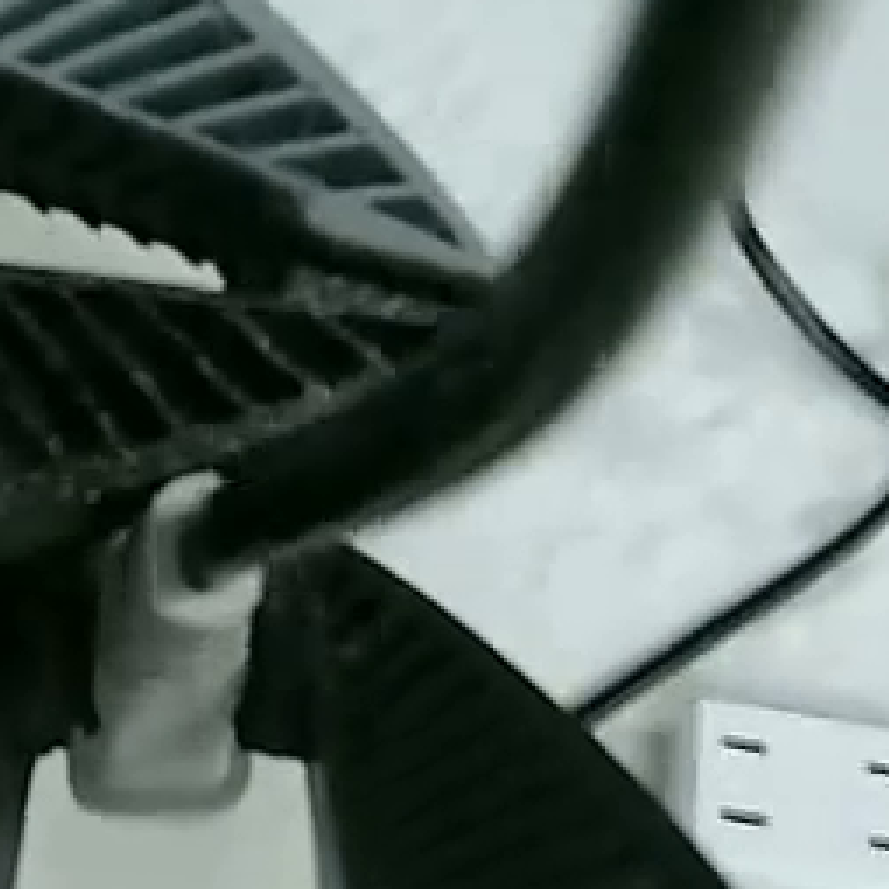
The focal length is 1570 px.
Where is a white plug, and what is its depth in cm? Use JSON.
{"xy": [155, 628], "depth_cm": 11.1}
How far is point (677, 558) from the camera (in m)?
0.30
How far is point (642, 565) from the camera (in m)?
0.30
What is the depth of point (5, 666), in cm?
11.2
